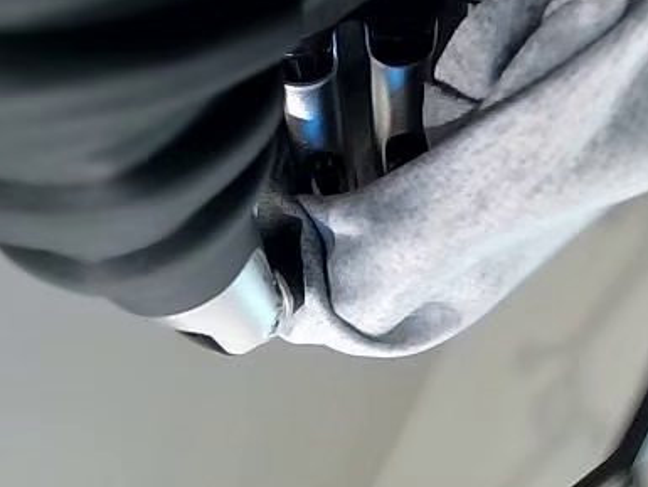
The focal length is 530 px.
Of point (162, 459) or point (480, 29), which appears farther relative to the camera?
point (162, 459)

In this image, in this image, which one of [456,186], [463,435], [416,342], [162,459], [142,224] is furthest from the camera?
[463,435]

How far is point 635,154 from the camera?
8.2 cm

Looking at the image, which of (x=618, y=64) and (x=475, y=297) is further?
(x=475, y=297)

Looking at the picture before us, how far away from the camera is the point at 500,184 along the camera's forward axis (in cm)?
8.3

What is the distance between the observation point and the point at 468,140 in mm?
82

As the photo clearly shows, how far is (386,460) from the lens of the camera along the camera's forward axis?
976mm

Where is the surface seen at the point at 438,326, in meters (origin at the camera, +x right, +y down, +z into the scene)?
(0.024, 0.017, 0.113)

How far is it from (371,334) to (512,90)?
54 mm

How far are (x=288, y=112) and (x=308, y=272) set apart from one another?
0.031m

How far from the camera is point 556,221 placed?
0.087 metres

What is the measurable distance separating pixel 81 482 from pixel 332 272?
645 millimetres

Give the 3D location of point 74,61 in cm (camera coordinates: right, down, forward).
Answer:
(-2.2, -1.6, 4.7)

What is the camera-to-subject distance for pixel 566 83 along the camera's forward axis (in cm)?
8.0

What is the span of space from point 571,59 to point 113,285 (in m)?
0.075

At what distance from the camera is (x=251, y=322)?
0.099 metres

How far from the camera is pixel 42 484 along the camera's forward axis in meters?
0.600

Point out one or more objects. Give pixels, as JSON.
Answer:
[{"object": "cloth", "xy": [615, 78]}]
